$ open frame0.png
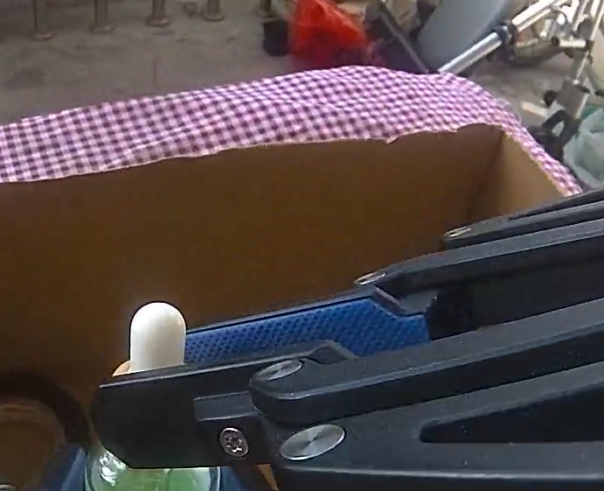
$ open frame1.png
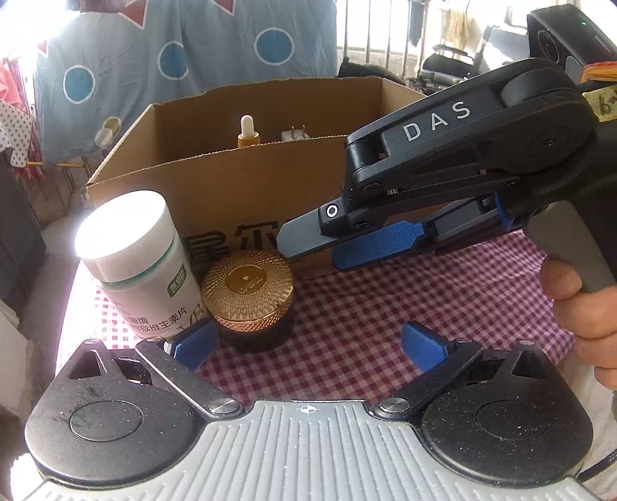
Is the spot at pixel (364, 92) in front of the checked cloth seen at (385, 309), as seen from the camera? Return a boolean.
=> false
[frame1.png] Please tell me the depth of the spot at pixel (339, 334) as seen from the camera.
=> 186 millimetres
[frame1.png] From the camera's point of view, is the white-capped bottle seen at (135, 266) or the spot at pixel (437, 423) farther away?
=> the white-capped bottle seen at (135, 266)
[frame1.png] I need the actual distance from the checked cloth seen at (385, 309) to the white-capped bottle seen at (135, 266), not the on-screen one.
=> 163 millimetres
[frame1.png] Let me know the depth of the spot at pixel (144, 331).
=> 136 millimetres
